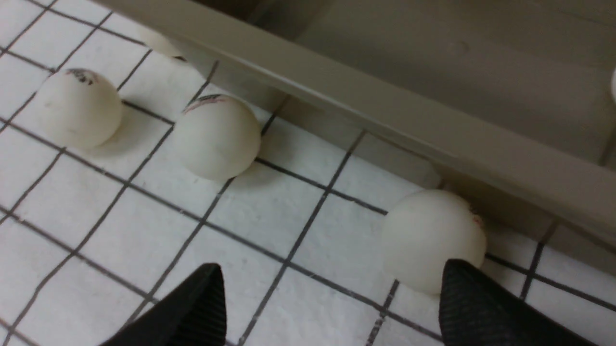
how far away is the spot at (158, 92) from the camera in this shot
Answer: It's roughly 0.248 metres from the lens.
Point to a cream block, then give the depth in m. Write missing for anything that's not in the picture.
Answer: missing
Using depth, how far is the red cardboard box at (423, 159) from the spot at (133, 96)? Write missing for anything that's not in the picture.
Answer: missing
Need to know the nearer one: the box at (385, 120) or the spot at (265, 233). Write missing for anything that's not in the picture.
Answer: The box at (385, 120) sits closer.
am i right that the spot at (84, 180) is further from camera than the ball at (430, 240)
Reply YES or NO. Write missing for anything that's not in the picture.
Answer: YES.
